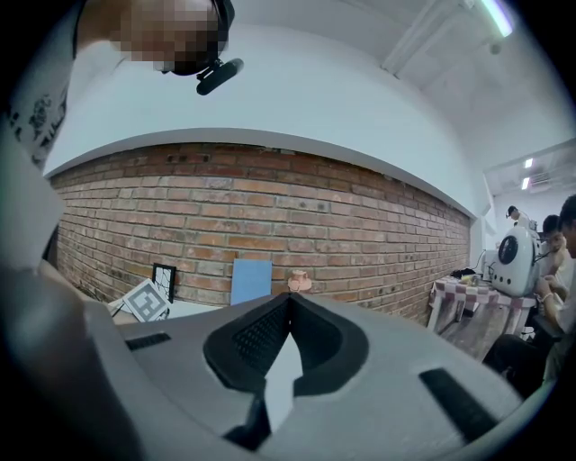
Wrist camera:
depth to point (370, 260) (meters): 0.624
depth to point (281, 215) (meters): 0.558
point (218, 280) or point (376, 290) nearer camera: point (218, 280)
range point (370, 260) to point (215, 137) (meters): 0.904
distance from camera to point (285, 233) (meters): 0.554
